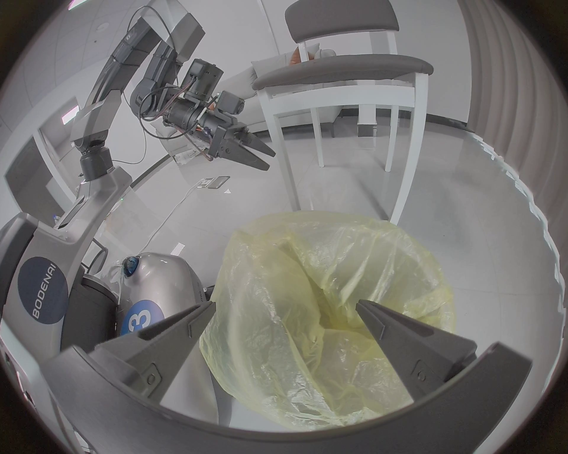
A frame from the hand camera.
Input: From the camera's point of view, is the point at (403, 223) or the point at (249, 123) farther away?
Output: point at (249, 123)
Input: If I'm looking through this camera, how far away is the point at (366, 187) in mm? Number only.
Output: 571
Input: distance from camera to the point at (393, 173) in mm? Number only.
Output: 591
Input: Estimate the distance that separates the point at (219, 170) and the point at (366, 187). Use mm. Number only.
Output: 1064
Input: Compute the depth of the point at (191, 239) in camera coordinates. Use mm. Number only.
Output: 640
